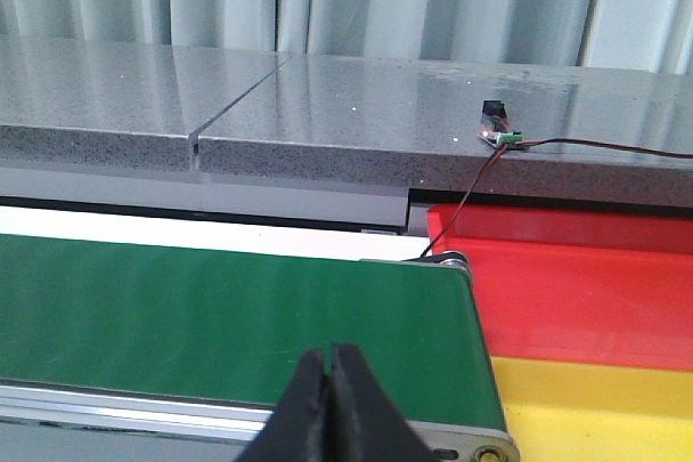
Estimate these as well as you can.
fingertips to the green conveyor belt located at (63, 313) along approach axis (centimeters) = 19.3
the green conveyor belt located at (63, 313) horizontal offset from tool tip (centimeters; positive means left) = +15.6
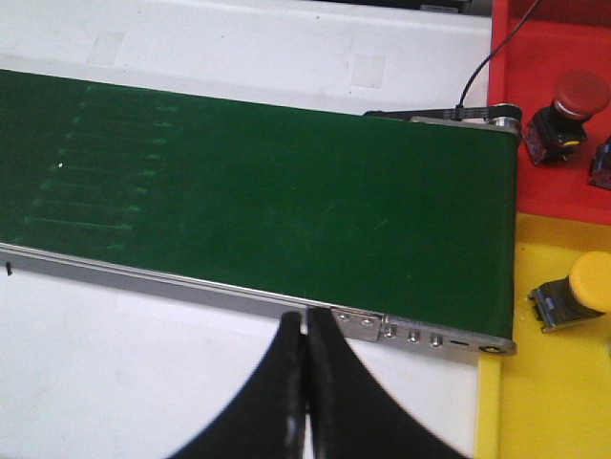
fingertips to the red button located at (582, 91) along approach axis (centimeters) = 25.7
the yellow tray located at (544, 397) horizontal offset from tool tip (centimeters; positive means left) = -16.4
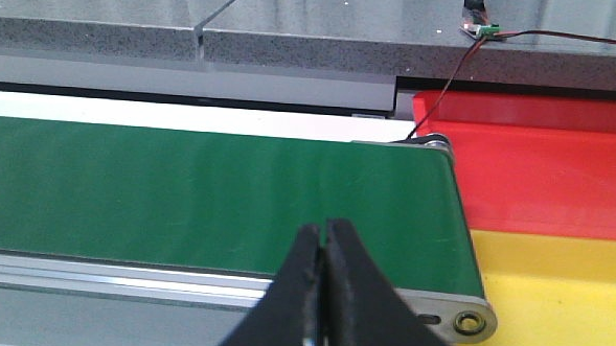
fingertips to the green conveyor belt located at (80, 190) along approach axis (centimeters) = 19.3
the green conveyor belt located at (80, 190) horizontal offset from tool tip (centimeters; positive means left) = +15.6
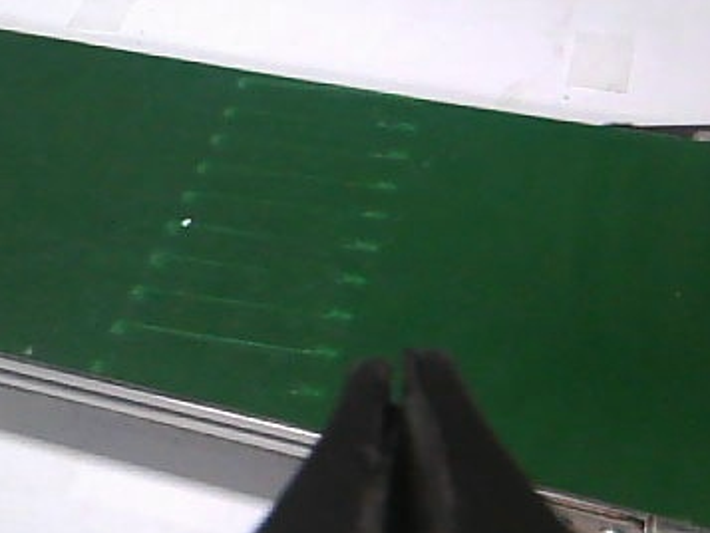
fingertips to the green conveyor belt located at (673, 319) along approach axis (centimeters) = 19.0
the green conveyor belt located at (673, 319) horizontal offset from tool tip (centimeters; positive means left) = -8.9
